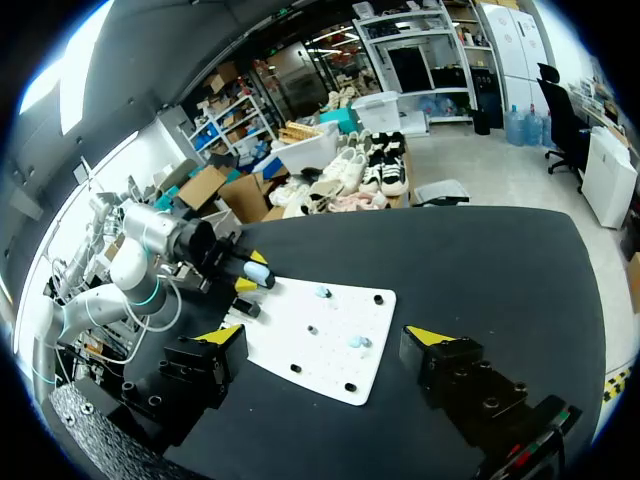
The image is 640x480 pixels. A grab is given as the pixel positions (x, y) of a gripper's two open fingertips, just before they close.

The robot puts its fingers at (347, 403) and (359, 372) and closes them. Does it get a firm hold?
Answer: Yes

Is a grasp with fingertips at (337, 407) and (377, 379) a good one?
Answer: No

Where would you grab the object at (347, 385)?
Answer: [[346, 399], [357, 376]]

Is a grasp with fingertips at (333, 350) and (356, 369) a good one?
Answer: No

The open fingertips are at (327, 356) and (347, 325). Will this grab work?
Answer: No

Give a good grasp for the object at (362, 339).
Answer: [[352, 357], [367, 330]]

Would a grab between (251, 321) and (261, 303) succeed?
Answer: Yes

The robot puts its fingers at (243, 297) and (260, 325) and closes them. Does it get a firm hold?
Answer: No

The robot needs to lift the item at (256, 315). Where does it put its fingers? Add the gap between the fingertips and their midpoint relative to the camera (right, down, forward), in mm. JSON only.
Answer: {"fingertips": [[235, 310], [269, 310]], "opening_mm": 85, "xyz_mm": [-130, 105, 348]}

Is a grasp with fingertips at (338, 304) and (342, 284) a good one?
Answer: No

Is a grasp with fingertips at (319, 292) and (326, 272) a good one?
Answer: No

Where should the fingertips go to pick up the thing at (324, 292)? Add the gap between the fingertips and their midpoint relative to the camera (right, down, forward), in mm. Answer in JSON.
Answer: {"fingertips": [[323, 305], [327, 285]], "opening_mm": 35, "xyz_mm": [2, 67, 311]}

